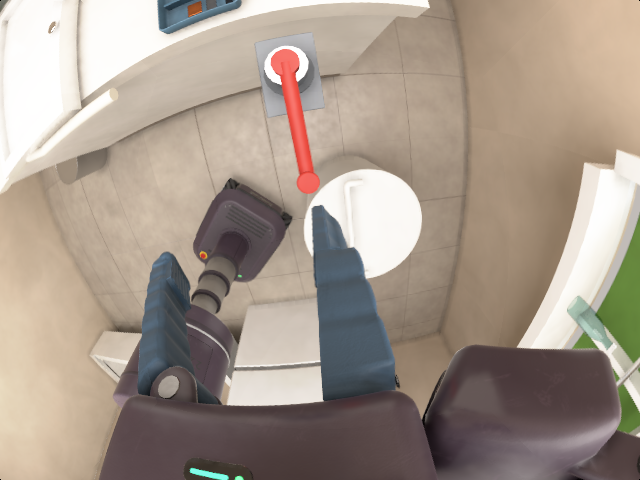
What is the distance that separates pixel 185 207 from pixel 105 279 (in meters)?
1.268

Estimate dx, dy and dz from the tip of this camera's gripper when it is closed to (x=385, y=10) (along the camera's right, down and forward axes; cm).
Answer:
(11.9, -39.1, 8.0)

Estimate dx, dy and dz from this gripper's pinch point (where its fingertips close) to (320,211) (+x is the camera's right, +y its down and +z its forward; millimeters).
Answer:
(4, -10, -22)

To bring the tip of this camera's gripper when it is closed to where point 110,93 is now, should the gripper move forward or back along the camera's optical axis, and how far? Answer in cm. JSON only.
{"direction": "forward", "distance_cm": 6.4}

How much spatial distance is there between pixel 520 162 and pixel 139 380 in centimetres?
132.1

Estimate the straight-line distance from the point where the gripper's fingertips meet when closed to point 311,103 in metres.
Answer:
0.235

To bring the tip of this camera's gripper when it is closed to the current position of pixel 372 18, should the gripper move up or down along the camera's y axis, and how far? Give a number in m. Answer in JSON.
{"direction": "up", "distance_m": 0.431}

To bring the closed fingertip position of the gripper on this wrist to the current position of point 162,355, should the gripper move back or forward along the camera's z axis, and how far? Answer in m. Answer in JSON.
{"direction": "back", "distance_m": 0.113}

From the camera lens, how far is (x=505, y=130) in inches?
33.32

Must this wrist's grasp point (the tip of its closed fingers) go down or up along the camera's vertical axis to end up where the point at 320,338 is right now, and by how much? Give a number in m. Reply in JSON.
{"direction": "down", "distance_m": 0.042}

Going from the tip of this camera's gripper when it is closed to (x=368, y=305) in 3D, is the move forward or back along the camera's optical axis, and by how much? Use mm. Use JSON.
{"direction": "back", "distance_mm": 111}

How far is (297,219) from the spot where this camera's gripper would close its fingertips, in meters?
1.215

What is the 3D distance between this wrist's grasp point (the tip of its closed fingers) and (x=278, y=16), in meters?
0.374

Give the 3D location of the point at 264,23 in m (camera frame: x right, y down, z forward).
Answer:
(-0.096, -0.375, 0.289)

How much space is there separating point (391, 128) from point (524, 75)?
0.767 meters

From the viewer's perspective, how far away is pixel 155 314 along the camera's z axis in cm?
10.5

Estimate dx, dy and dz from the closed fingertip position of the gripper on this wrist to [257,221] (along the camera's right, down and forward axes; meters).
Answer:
(-0.308, -0.082, 0.978)

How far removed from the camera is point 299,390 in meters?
1.054

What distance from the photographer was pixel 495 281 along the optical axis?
1.148m

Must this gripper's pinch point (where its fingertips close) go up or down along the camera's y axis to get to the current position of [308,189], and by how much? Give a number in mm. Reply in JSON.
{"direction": "up", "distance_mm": 55}
